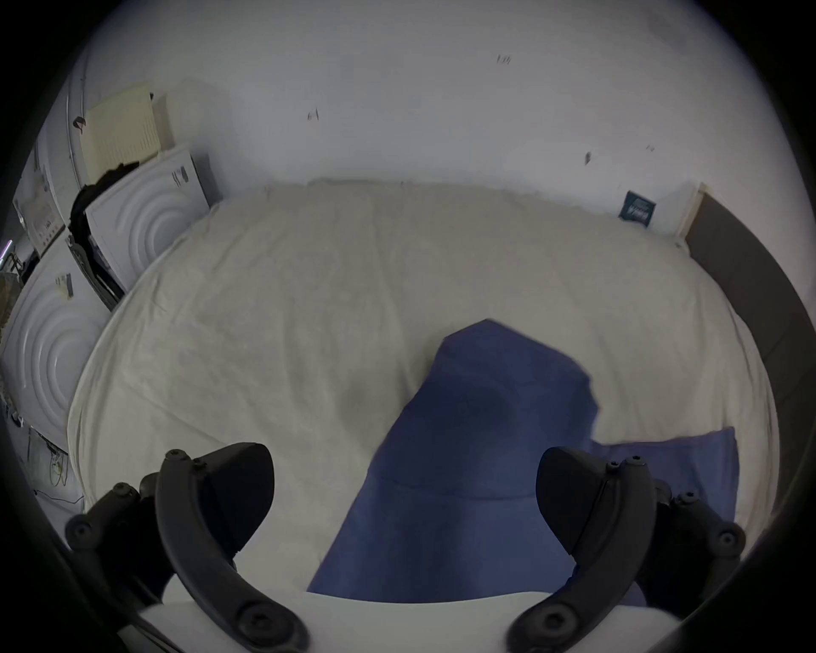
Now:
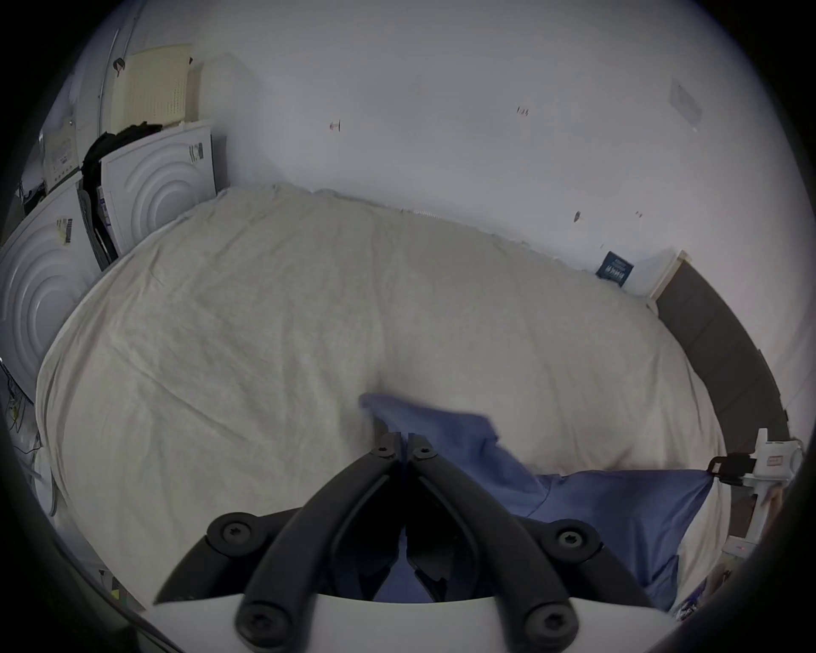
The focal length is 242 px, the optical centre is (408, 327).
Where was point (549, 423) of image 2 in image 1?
[604, 390]
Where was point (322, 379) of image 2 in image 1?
[333, 378]
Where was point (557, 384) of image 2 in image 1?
[606, 341]
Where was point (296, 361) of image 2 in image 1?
[302, 362]
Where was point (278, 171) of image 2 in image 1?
[267, 174]
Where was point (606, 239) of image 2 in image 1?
[622, 178]
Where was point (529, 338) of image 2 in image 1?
[565, 292]
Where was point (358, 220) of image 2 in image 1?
[355, 200]
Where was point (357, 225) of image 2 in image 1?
[355, 206]
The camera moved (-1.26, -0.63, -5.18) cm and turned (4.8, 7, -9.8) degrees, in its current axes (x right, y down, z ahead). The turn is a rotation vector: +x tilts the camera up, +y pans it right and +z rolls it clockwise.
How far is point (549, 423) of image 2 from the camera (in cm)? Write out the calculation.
Same point in image 1: (604, 390)
Lens distortion: too large to triangulate
Estimated depth: about 29.2 cm
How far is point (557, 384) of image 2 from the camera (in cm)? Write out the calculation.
Same point in image 1: (606, 341)
Lens distortion: too large to triangulate
Estimated depth: about 34.5 cm
